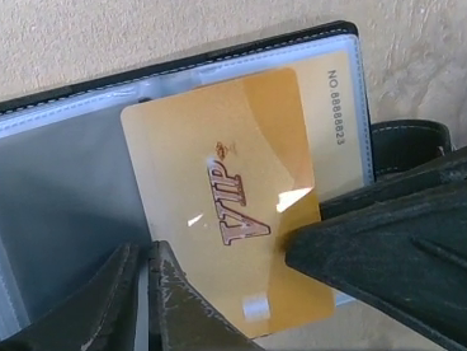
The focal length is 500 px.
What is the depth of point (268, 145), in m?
0.150
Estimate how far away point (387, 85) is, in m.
0.192
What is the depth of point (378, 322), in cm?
21.2
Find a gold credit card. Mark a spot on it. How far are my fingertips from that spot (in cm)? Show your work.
Where the fingertips would meet: at (142, 252), depth ≈ 14.8 cm
Gold credit card: at (218, 151), depth ≈ 14.7 cm
Forward = object depth - fingertip depth = 14.7 - 14.8 = -0.1 cm
Right of the fingertips ≈ 2.3 cm
Down from the fingertips ≈ -3.0 cm
Total distance = √(forward² + right² + down²) = √((-0.1)² + 2.3² + (-3.0)²) = 3.8 cm
